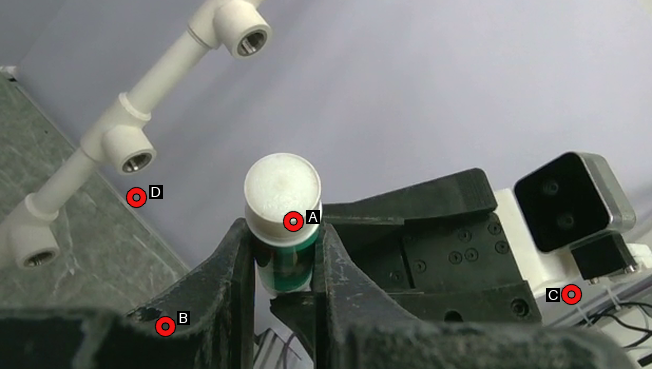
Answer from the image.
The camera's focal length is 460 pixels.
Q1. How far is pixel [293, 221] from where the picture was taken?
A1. 4.2 in

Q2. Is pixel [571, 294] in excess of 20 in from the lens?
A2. Yes

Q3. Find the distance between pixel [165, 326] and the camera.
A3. 2.7 in

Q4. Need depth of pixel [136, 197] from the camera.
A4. 34.8 in

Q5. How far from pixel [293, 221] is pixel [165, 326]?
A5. 1.7 in

